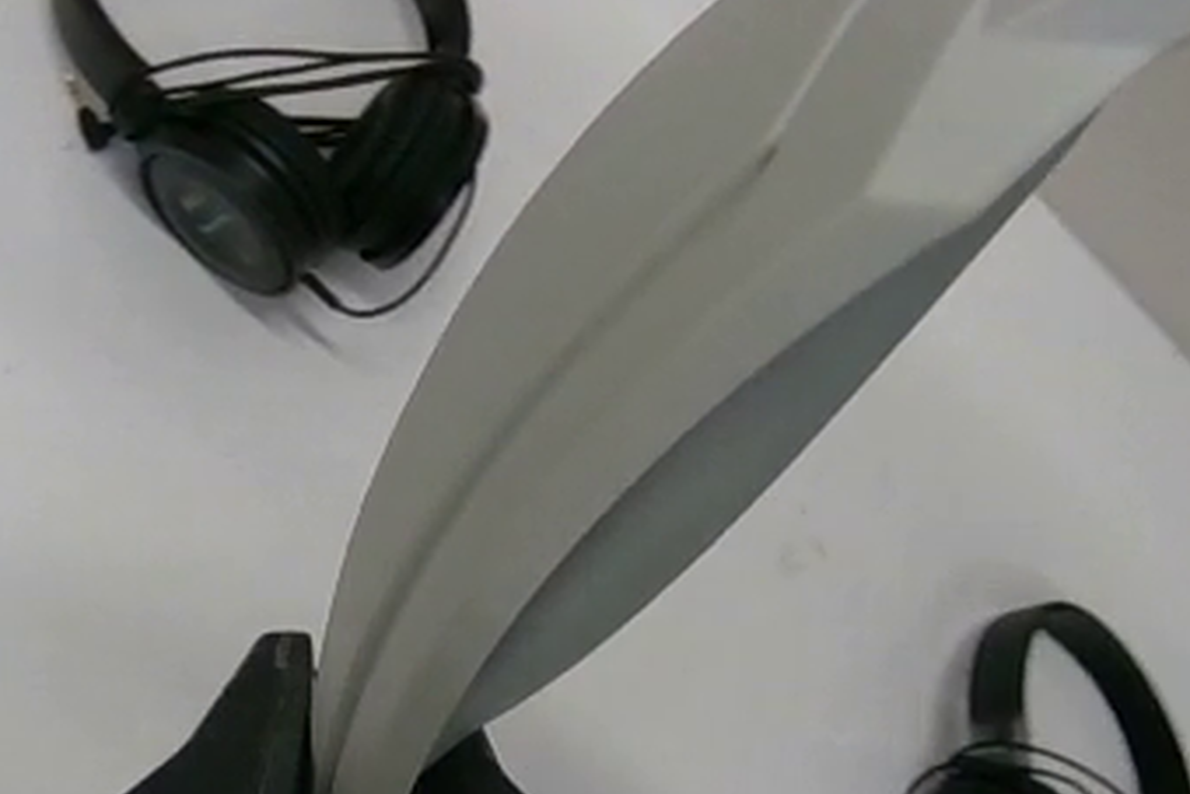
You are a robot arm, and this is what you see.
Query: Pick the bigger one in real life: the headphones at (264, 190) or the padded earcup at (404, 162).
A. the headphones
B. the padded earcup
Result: A. the headphones
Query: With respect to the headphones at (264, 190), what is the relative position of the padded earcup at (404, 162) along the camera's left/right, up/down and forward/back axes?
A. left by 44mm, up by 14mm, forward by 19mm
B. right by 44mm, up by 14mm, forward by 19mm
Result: B. right by 44mm, up by 14mm, forward by 19mm
